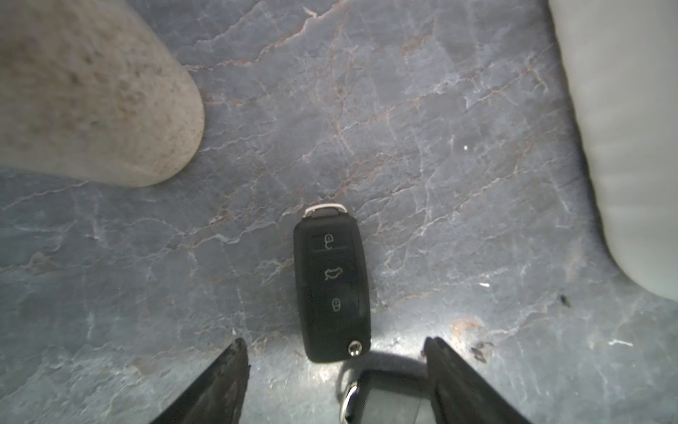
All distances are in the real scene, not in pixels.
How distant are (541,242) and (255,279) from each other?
159mm

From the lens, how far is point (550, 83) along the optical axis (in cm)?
13.6

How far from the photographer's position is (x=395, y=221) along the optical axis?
5.01 inches

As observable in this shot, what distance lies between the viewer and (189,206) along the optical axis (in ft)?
0.390

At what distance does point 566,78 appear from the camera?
0.137m

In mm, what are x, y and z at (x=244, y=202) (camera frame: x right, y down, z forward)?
(-47, -6, 121)

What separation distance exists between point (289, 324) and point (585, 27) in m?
0.198

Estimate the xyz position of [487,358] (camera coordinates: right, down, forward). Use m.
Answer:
(0.084, 0.074, 0.131)

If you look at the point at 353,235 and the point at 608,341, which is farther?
the point at 608,341

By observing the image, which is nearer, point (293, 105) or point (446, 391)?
point (446, 391)

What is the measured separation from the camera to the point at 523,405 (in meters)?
0.133

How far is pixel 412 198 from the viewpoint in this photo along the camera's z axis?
128 millimetres

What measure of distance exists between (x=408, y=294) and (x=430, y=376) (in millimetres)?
41

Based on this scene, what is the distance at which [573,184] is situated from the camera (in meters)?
0.137

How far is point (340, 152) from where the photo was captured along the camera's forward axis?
12.5 cm

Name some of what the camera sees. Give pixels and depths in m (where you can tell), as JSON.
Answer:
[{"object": "sandy tumbler", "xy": [84, 92], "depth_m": 0.059}, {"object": "white storage box", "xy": [631, 147]}]

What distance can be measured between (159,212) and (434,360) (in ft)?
0.451
